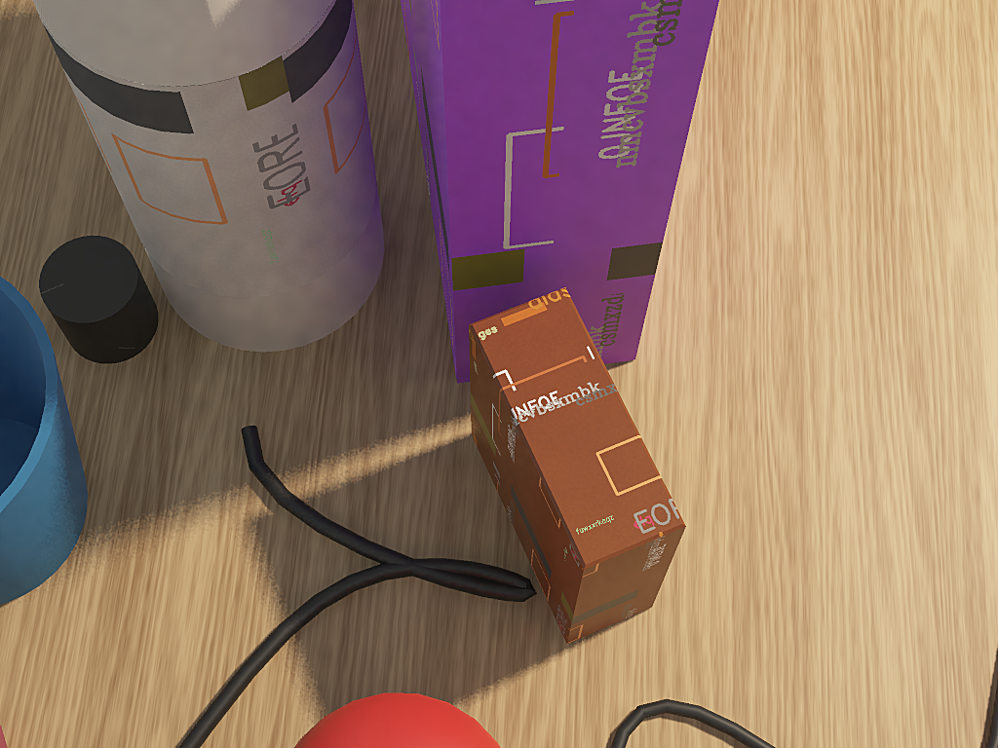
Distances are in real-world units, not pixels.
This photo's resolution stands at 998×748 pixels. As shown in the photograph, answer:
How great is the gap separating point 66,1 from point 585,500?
0.169m

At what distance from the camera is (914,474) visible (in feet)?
1.515

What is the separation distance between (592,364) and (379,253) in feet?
0.394

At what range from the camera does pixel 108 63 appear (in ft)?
1.099

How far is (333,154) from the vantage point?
0.396 meters

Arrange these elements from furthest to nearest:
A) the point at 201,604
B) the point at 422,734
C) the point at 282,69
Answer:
the point at 201,604
the point at 422,734
the point at 282,69

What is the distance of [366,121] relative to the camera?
41.9 cm

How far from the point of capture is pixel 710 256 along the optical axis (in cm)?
49.2

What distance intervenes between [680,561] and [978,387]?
0.378ft

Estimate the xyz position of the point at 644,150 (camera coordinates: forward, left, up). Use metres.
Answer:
(0.356, -0.035, 0.054)

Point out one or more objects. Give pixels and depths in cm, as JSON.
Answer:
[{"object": "box", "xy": [569, 465], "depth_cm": 37.4}]

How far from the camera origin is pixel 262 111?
356 millimetres

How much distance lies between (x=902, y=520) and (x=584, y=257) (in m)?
0.138

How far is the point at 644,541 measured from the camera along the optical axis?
1.201 feet

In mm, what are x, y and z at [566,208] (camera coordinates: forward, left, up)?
(377, -17, 42)

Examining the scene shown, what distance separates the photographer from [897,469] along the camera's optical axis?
1.517 feet

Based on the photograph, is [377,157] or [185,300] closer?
[185,300]
